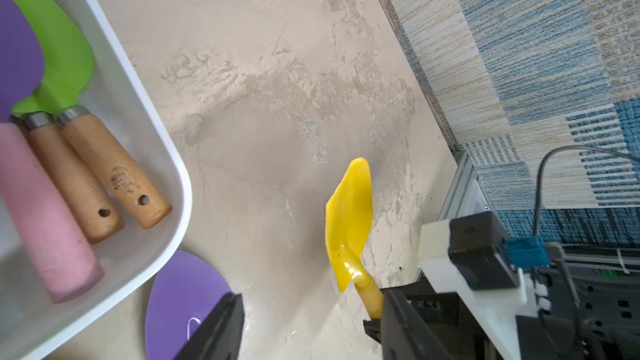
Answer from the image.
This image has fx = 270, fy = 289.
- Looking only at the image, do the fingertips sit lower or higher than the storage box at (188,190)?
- lower
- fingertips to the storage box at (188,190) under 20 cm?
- yep
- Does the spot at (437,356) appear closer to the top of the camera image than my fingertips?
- nope
